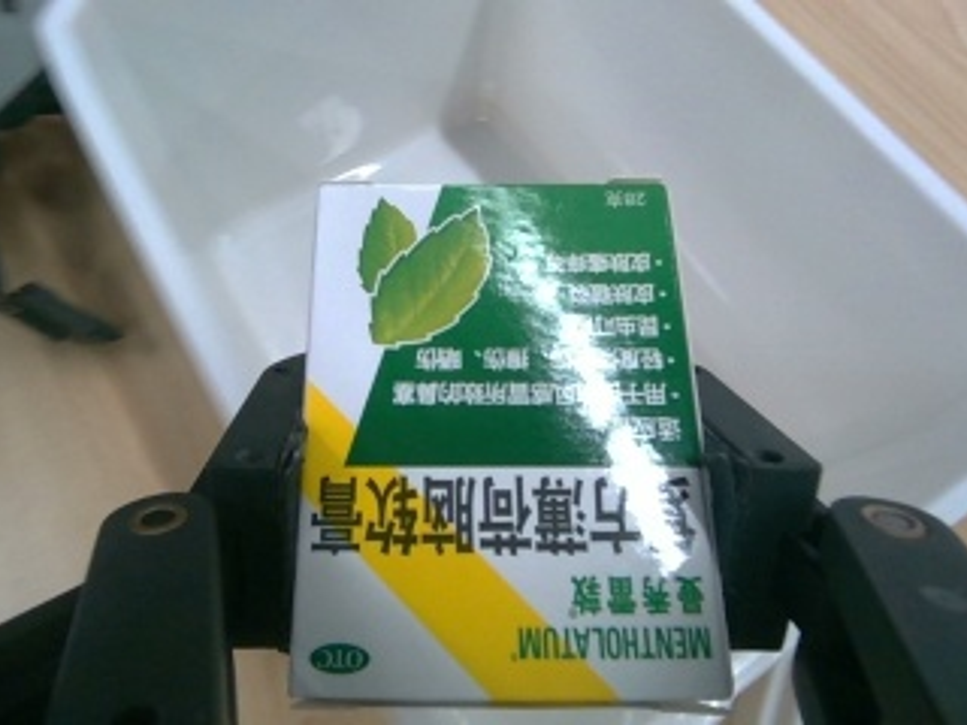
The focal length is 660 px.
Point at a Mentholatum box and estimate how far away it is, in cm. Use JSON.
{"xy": [509, 581], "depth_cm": 7.0}
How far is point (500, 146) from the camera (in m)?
0.32
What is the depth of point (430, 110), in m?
0.31
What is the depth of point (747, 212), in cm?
23.6
